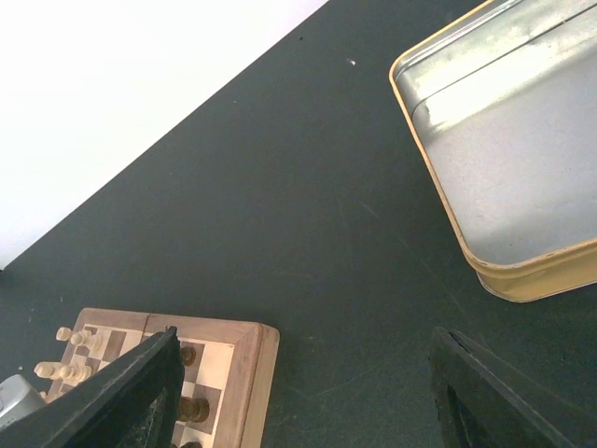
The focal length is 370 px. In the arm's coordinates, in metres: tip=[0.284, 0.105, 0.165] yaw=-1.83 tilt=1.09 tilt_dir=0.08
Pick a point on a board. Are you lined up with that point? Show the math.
Board: pixel (230, 371)
Spot straight below the gripper: (450, 400)
Offset right in the image ≈ -0.151 m
Offset up in the image ≈ 0.025 m
Image right, in the arm's axes = (cos(yaw), sin(yaw)) = (cos(-1.83), sin(-1.83)) = (-0.256, -0.967)
Image up, in the arm's axes = (-sin(yaw), cos(yaw)) = (0.967, -0.256)
Move = offset right · image right + offset up · image up = -0.151 · (-0.256, -0.967) + 0.025 · (0.967, -0.256) = (0.063, 0.140) m
Target = tip + move = (0.284, 0.105) + (0.063, 0.140) = (0.347, 0.245) m
Length of the move = √(0.063² + 0.140²) = 0.154 m
Lined up (within 0.02 m)? 0.154 ≥ 0.02, so no
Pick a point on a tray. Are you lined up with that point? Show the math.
Tray: pixel (496, 93)
Spot straight below the gripper: (450, 400)
Offset right in the image ≈ 0.077 m
Offset up in the image ≈ 0.208 m
Image right, in the arm's axes = (cos(yaw), sin(yaw)) = (cos(-1.83), sin(-1.83)) = (-0.256, -0.967)
Image up, in the arm's axes = (-sin(yaw), cos(yaw)) = (0.967, -0.256)
Move = offset right · image right + offset up · image up = 0.077 · (-0.256, -0.967) + 0.208 · (0.967, -0.256) = (0.181, -0.128) m
Target = tip + move = (0.284, 0.105) + (0.181, -0.128) = (0.465, -0.023) m
Length of the move = √(0.181² + (-0.128)²) = 0.222 m
Lined up (within 0.02 m)? 0.222 ≥ 0.02, so no
